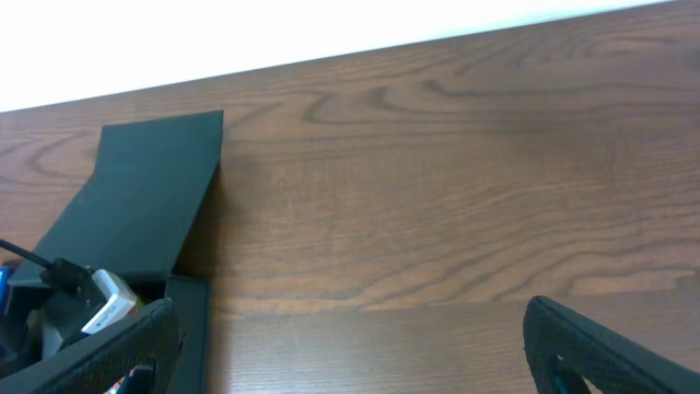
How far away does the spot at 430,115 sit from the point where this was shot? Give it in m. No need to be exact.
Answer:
The spot at 430,115 is at a depth of 0.46 m.
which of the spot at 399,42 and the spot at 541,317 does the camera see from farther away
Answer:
As for the spot at 399,42 and the spot at 541,317, the farther away is the spot at 399,42.
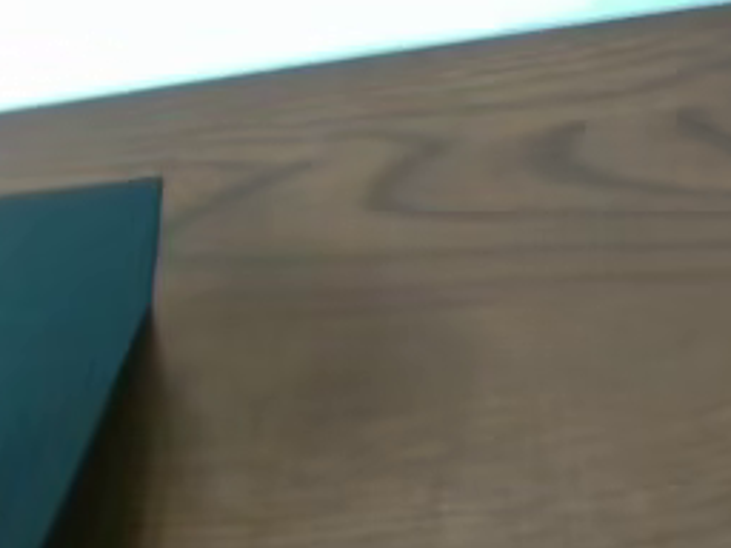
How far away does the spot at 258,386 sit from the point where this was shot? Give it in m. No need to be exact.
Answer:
The spot at 258,386 is at a depth of 0.48 m.
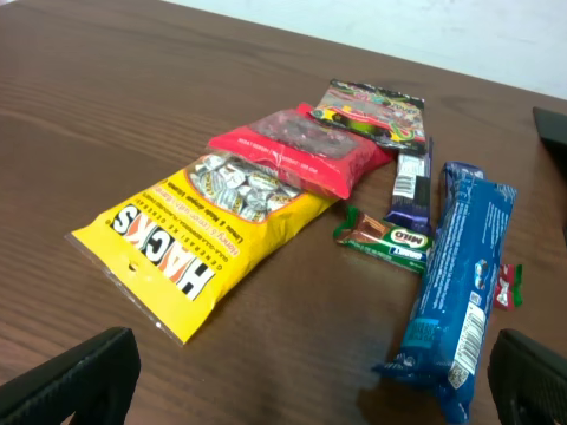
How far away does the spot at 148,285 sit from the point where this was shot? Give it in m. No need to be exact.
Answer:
The spot at 148,285 is at a depth of 0.24 m.
